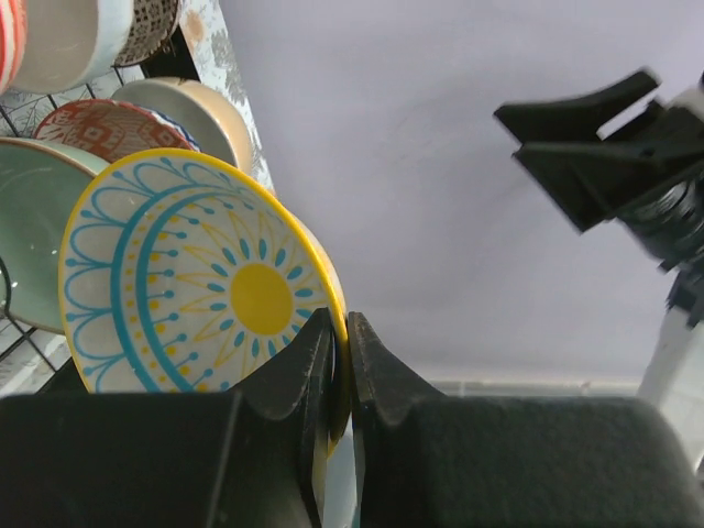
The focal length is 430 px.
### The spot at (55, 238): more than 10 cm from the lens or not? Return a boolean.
true

